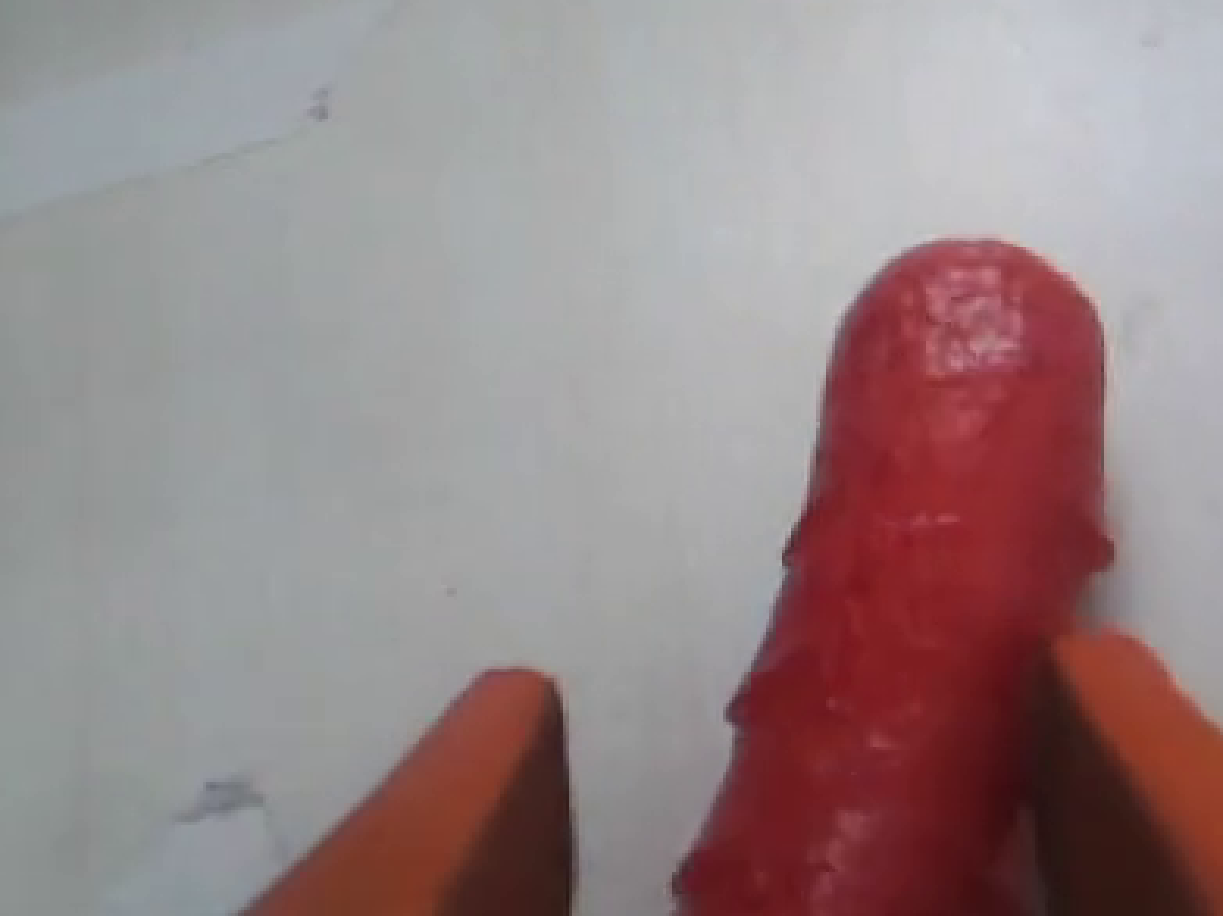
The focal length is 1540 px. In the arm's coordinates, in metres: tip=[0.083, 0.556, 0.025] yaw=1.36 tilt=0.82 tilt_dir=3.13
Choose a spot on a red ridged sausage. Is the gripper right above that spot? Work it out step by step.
Red ridged sausage: at (896, 708)
Where the gripper would land: (817, 788)
Error right in the picture ≈ 0.007 m
Error up in the picture ≈ 0.006 m
Picture right, in the arm's axes = (cos(yaw), sin(yaw)) = (cos(1.36), sin(1.36)) = (0.209, 0.978)
Picture up, in the arm's axes = (-sin(yaw), cos(yaw)) = (-0.978, 0.209)
Move = error right × picture right + error up × picture up = 0.007 × (0.209, 0.978) + 0.006 × (-0.978, 0.209) = (-0.004, 0.008) m
Target = tip + move = (0.083, 0.556) + (-0.004, 0.008) = (0.079, 0.564) m
Distance to move = √((-0.004)² + 0.008²) = 0.009 m
Lined up (within 0.02 m)? 0.009 < 0.02, so yes
